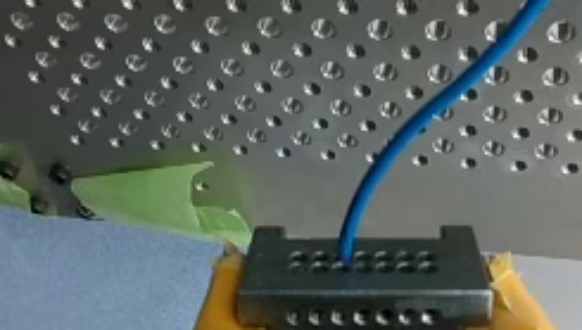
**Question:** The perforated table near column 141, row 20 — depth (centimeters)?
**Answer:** About 27.5 cm.

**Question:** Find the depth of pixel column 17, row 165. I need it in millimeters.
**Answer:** About 379 mm.

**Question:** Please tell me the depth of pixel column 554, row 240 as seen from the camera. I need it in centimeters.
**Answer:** About 32.2 cm.

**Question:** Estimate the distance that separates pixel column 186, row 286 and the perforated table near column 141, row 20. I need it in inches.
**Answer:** About 9.8 in.

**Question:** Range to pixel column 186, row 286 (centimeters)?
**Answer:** About 48.2 cm.

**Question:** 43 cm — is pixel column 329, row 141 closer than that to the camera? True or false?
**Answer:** True.

